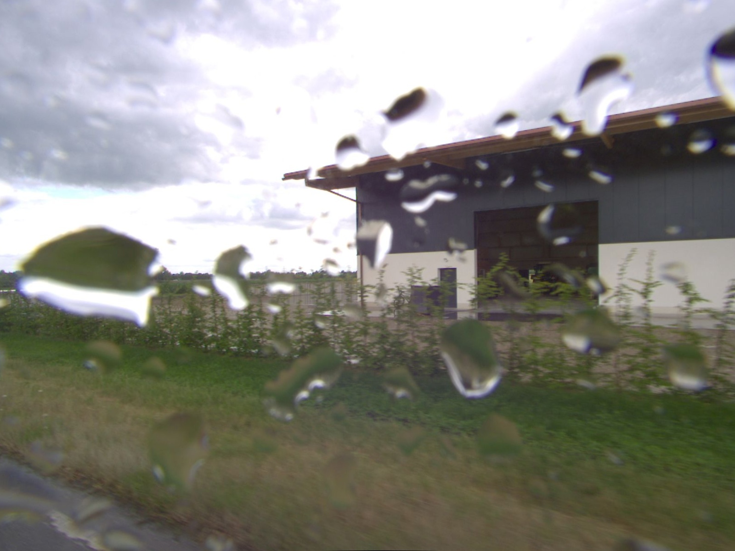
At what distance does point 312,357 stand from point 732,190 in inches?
743

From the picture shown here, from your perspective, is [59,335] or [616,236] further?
[616,236]

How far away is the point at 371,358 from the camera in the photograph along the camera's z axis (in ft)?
26.6

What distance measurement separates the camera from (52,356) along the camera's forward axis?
37.5 feet

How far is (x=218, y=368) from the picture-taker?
9.23 meters

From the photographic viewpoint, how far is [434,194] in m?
25.1

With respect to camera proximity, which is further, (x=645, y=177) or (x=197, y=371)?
(x=645, y=177)

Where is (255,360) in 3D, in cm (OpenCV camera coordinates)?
(-229, 168, 925)

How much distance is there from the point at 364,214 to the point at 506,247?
22.0 m

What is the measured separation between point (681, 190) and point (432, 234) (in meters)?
11.6

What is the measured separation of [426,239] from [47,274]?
1729 cm

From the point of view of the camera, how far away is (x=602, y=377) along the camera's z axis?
356 inches

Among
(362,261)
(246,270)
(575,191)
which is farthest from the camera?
(362,261)

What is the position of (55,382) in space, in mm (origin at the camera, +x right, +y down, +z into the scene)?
(-5265, 1738, 7746)

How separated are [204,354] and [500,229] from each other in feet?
128

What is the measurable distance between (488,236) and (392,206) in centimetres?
2197

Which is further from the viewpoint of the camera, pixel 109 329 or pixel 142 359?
pixel 109 329

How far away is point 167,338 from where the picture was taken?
37.9 ft

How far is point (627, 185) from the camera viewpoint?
65.5 feet

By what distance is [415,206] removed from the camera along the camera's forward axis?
25.7 metres

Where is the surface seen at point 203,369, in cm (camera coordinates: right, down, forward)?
(-335, 185, 929)

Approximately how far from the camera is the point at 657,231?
19.4m

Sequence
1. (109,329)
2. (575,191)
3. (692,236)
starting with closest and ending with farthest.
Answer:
(109,329)
(692,236)
(575,191)
